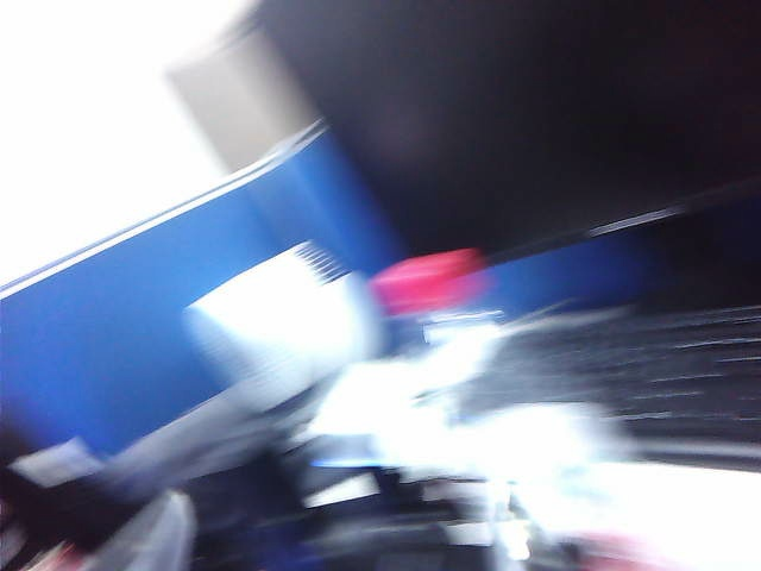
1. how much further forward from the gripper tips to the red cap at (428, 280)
The red cap at (428, 280): 136 mm.
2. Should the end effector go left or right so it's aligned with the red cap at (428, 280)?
My answer: right.
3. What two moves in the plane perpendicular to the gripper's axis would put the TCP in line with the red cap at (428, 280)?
Shift 24 mm to the right and 37 mm down.
